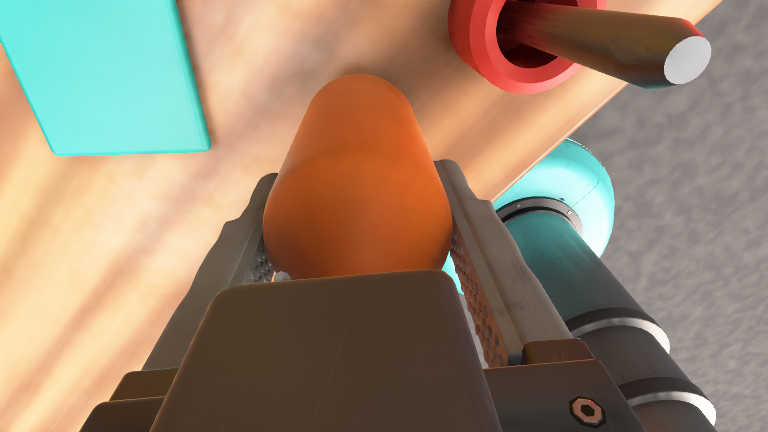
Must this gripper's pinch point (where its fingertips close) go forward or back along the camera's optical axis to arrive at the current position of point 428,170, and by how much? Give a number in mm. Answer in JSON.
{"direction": "back", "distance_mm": 52}

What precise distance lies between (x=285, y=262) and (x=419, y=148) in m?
0.057

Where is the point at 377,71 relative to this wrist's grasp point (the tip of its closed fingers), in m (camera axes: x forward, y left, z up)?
(0.049, -0.006, 0.066)

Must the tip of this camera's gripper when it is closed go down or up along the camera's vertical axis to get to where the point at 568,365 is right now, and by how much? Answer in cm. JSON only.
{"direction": "down", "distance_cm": 3.7}

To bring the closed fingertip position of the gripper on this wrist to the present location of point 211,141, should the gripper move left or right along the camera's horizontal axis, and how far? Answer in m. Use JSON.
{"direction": "left", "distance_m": 0.092}

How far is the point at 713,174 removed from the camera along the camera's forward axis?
1100 mm

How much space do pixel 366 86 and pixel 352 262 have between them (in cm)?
10.6

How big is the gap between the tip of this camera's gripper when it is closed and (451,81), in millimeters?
95

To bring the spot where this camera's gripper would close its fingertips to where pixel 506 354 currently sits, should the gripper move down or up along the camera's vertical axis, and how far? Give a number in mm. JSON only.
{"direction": "down", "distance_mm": 41}

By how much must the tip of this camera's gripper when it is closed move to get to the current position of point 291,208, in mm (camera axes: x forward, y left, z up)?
(-63, 15, -11)

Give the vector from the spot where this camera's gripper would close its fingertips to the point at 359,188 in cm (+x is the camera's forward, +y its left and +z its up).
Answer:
(-6.6, -0.4, -0.6)

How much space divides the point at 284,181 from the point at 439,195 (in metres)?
0.044

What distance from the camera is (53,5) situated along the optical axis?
0.614ft

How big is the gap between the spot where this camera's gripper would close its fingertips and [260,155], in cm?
9.9

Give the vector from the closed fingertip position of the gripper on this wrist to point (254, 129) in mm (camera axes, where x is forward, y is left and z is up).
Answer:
(63, 66, 37)

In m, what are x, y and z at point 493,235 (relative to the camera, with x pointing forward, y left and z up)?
(0.112, -0.031, -0.006)

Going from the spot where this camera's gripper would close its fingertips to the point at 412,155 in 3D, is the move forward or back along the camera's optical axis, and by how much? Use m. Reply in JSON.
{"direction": "back", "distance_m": 0.052}

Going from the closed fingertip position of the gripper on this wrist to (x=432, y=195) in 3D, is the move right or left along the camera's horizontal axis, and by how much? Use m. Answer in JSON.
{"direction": "right", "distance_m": 0.024}

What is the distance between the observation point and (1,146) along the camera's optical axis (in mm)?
229

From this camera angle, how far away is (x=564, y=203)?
25.79 inches
